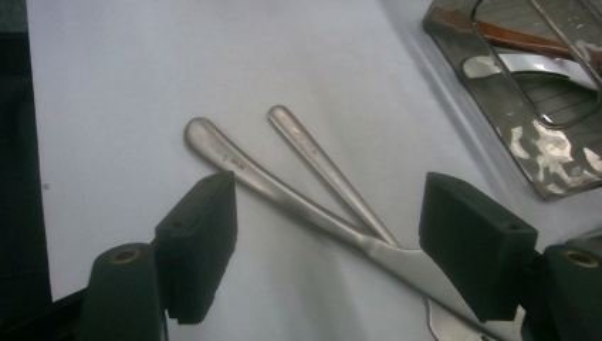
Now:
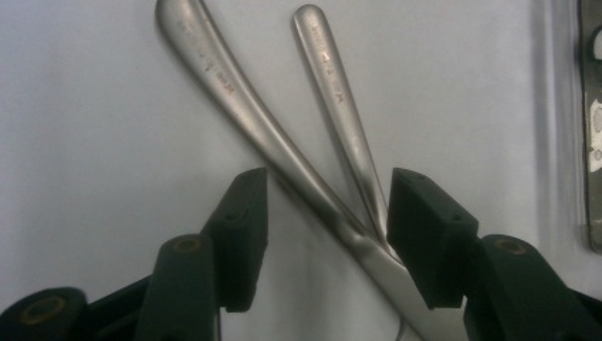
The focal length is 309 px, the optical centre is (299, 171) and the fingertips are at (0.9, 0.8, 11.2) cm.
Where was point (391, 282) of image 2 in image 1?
[397, 264]
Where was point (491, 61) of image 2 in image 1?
[406, 101]
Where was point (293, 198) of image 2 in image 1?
[301, 224]
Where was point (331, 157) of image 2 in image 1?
[322, 191]
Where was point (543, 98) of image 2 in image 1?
[451, 111]
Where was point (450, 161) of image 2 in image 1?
[406, 169]
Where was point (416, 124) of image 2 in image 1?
[372, 153]
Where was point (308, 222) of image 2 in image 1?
[314, 236]
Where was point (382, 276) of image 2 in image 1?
[390, 262]
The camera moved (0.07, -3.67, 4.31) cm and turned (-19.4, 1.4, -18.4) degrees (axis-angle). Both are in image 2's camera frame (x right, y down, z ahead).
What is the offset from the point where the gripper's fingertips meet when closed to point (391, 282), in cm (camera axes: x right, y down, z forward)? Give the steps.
Same point in image 1: (397, 264)
Lens distortion: small
Without the rotation = (397, 264) rotated by (19.4, -1.4, 18.4) degrees = (368, 181)
Disparity in y = 181 - 282 = -101 px
Pixels from centre = 181 - 171 = 10 px
Depth = (focal length * move down - pixels from centre * move ahead) / disparity = (309 * (-3.67) - 10 * 4.31) / (-101) = (-1134.03 - 43.1) / (-101) = -1177.13 / (-101) = 11.7 cm
Right of the camera = (x - centre x) * depth / focal length = (391 - 299) * 11.7 / 309 = 3.5 cm
Down from the camera = (y - centre y) * depth / focal length = (282 - 171) * 11.7 / 309 = 4.2 cm
Offset = (right, down, depth) - fingertips = (3.5, 4.2, 11.7) - (0.9, 0.8, 11.2) = (2.6, 3.4, 0.5) cm
If I closed now, would that point be between the fingertips? no
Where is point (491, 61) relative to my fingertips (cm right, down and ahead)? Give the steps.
Same point in image 1: (406, 101)
Lens distortion: small
Without the rotation = (406, 101) rotated by (19.4, -1.4, 18.4) degrees = (447, 24)
Disparity in x = 447 - 491 = -44 px
Pixels from centre = 447 - 299 = 148 px
Depth = (focal length * move right - pixels from centre * move ahead) / disparity = (309 * 0.07 - 148 * 4.31) / (-44) = (21.63 - 637.88) / (-44) = -616.25 / (-44) = 14.0 cm
Right of the camera = (x - centre x) * depth / focal length = (491 - 299) * 14.0 / 309 = 8.7 cm
Down from the camera = (y - centre y) * depth / focal length = (61 - 171) * 14.0 / 309 = -5.0 cm
Offset = (right, down, depth) - fingertips = (8.7, -5.0, 14.0) - (0.9, 0.8, 11.2) = (7.8, -5.8, 2.8) cm
If I closed now, would that point be between the fingertips? no
